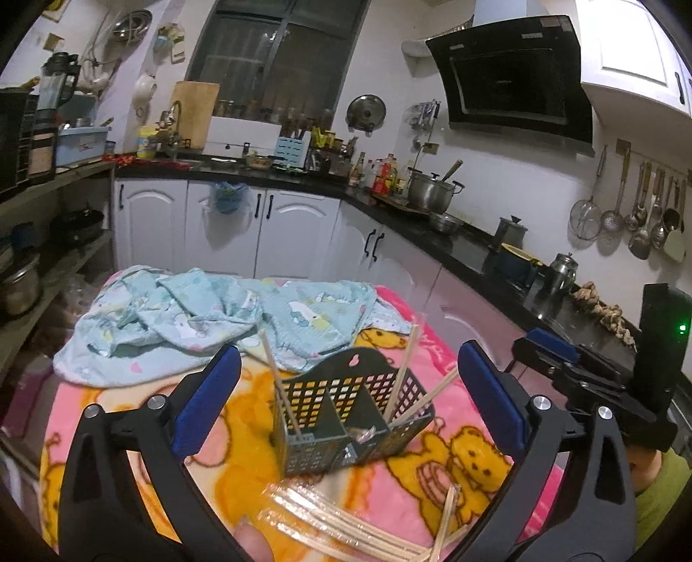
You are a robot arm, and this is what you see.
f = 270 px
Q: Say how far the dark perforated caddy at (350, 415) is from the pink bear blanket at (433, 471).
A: Estimated: 16 centimeters.
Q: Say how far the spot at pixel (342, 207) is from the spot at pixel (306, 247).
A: Estimated: 30 centimeters.
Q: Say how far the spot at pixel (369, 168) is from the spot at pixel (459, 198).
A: Estimated: 70 centimeters.
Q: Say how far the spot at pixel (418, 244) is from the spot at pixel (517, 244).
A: Estimated: 50 centimeters.
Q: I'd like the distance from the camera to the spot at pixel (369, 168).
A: Somewhere near 178 centimeters.
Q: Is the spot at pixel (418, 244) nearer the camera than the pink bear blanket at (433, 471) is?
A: No.
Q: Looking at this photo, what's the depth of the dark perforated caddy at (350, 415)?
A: The depth is 31 centimeters.
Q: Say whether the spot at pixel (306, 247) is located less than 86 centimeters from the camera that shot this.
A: No.
